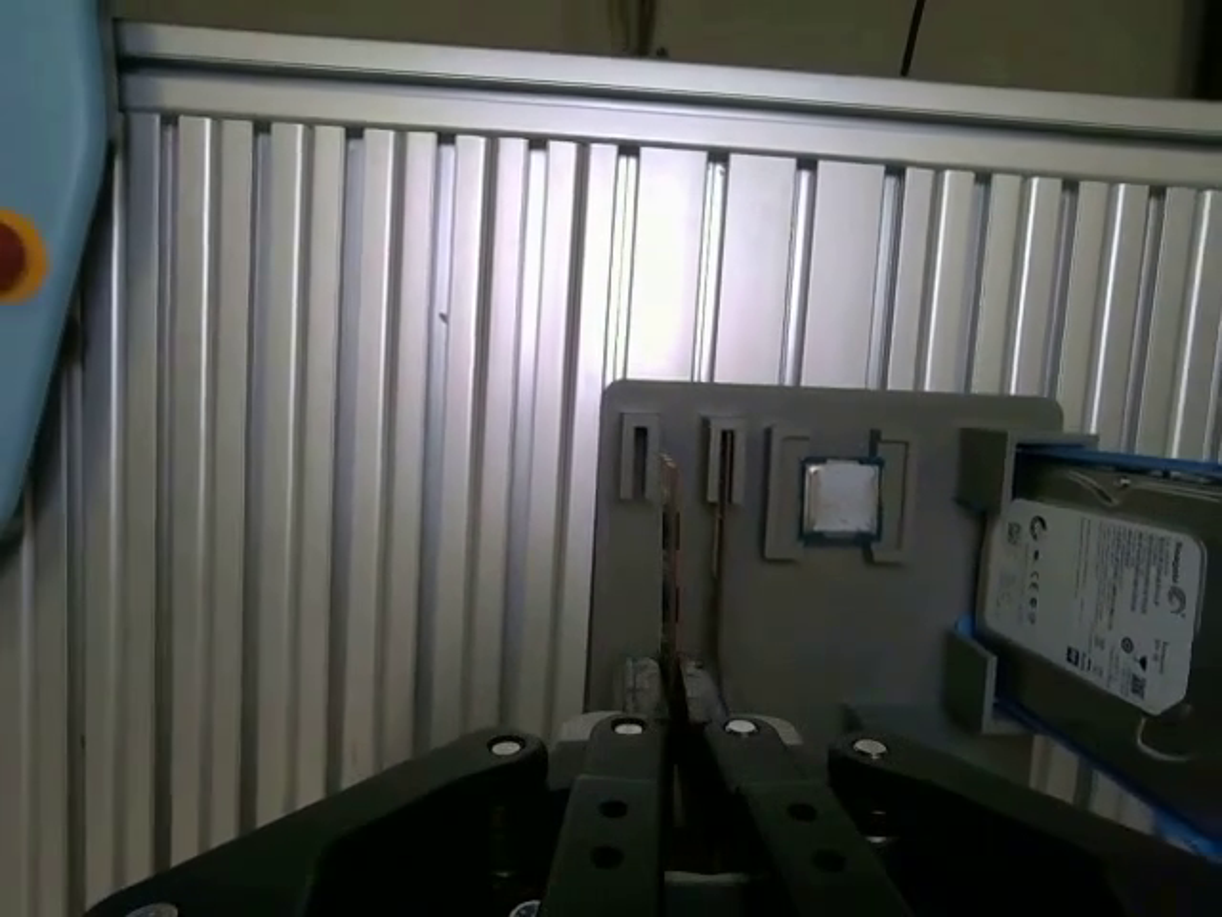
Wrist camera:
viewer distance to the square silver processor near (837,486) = 32.0 cm
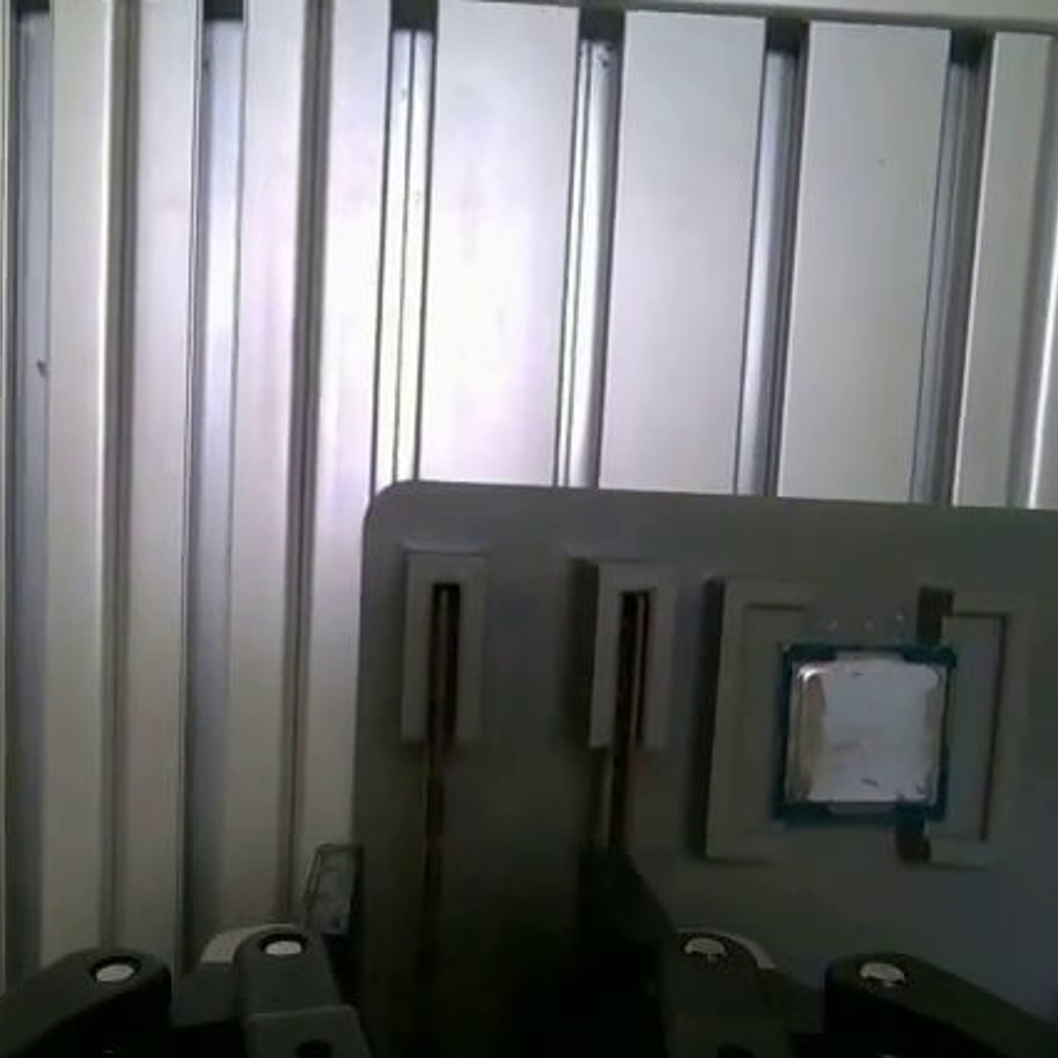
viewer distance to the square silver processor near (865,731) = 19.7 cm
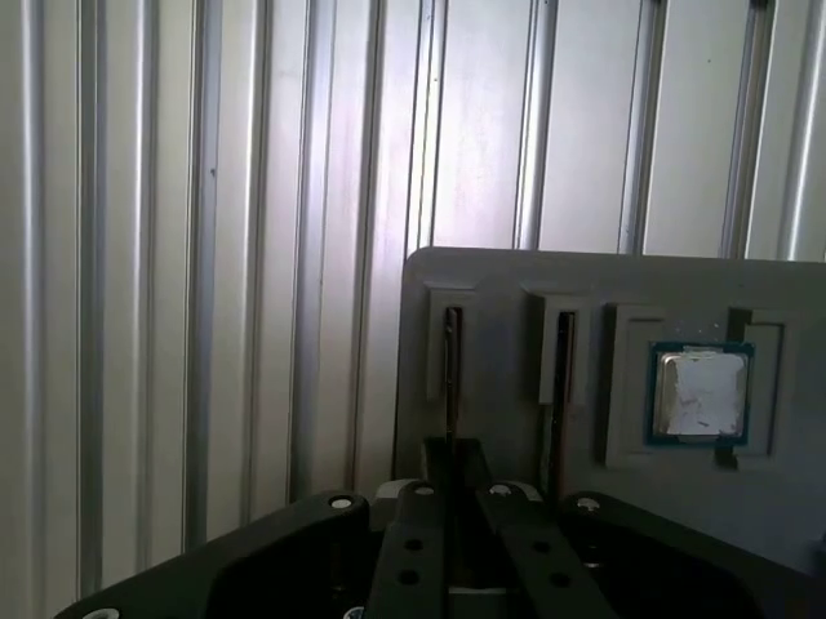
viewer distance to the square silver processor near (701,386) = 17.2 cm
